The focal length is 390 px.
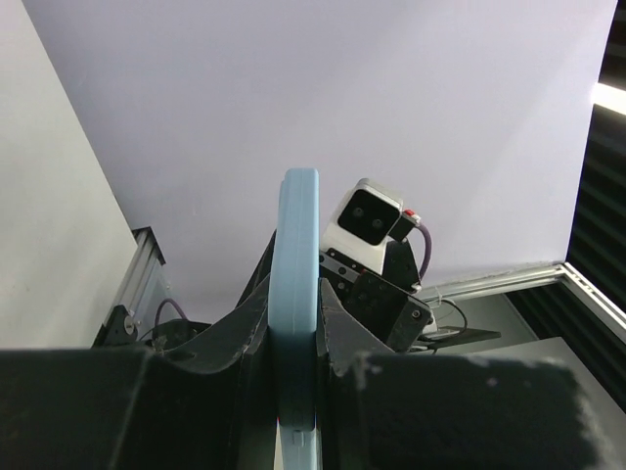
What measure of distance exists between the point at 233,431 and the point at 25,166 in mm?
512

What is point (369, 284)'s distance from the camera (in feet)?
0.942

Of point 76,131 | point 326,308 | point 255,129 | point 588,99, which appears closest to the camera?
point 326,308

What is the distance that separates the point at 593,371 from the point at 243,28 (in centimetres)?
322.3

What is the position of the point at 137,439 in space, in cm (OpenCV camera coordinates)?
(-1.6, 1.8, 3.4)

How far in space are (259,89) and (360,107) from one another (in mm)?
181

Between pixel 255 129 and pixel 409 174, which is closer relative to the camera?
pixel 255 129

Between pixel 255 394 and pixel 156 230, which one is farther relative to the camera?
pixel 156 230

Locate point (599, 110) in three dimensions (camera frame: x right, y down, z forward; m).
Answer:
(1.635, -0.733, 2.157)

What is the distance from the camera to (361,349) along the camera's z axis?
0.079 metres

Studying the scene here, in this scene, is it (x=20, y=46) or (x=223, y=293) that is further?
(x=223, y=293)

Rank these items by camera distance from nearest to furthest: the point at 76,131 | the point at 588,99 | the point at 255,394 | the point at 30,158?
the point at 255,394 < the point at 30,158 < the point at 76,131 < the point at 588,99

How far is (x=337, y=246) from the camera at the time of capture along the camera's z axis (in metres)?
0.304

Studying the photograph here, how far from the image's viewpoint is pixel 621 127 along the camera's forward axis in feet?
6.688

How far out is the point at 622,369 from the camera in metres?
2.414

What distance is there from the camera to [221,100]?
648 millimetres

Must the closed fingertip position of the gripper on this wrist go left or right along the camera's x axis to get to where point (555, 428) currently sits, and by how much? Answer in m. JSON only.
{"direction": "right", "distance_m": 0.025}

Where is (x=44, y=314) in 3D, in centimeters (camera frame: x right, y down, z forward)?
(-30.3, 8.6, 43.2)

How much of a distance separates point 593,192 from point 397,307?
2.648 meters

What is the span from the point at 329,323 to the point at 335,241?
212 millimetres

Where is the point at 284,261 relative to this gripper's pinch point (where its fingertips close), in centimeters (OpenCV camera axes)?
(-0.2, -1.1, -5.0)

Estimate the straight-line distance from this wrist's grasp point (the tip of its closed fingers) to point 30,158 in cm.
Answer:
46.5

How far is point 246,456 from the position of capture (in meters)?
0.074

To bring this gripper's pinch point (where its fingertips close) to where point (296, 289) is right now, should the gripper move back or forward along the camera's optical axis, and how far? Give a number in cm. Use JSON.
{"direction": "back", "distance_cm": 5.5}

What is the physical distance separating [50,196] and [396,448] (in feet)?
1.859

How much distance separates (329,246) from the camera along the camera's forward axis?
30.2 cm

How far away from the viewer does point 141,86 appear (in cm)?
61.8
